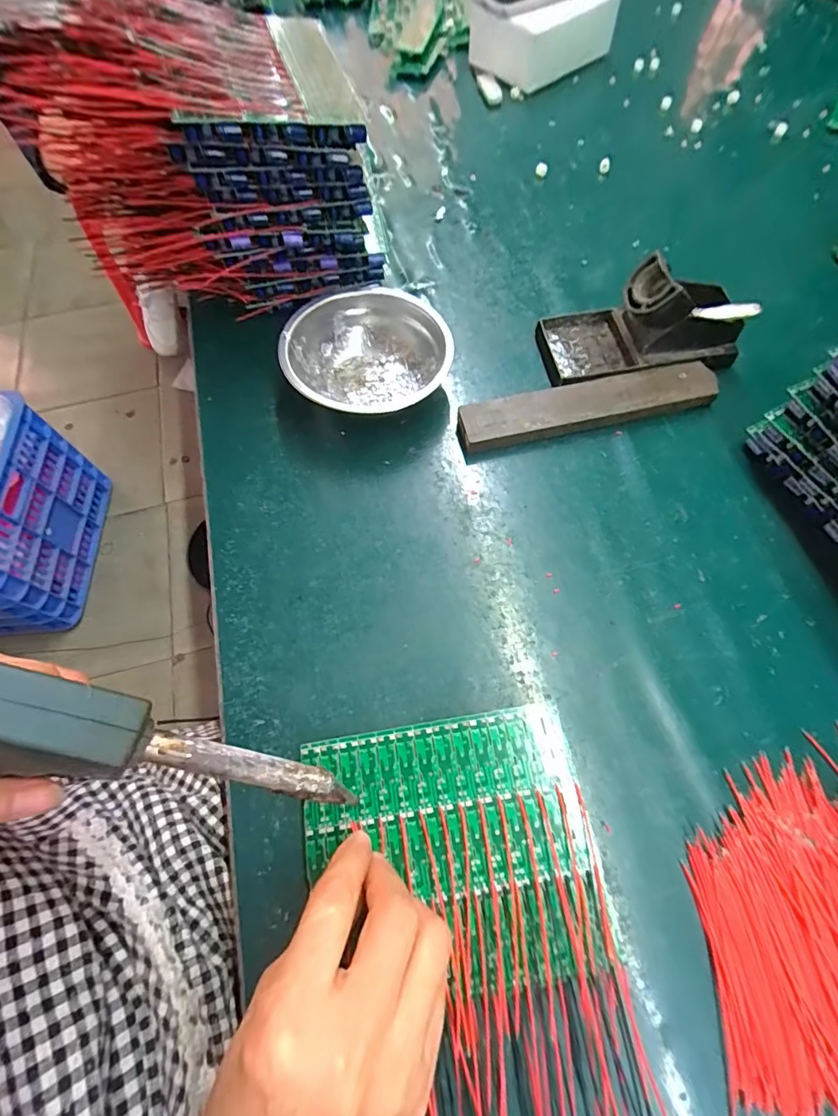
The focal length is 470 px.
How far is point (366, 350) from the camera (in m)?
0.352
